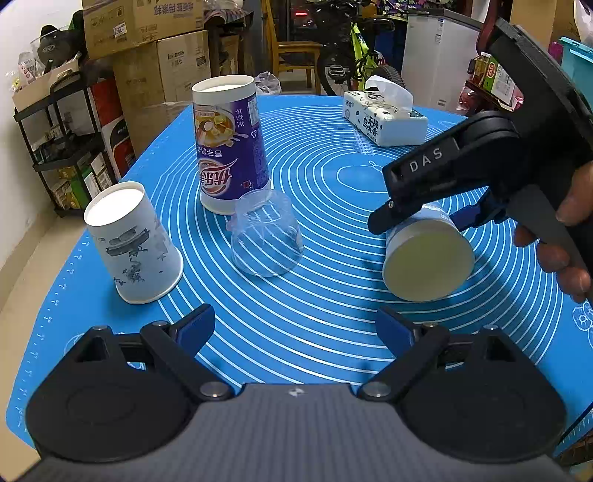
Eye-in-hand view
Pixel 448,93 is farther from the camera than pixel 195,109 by 996 millimeters.
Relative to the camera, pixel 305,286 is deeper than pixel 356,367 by 46 millimeters.
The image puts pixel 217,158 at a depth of 229 millimeters.
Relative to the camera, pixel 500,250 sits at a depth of 239 millimeters.
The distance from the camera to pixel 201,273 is 219 millimeters.
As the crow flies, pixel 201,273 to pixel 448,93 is 1591 millimeters.
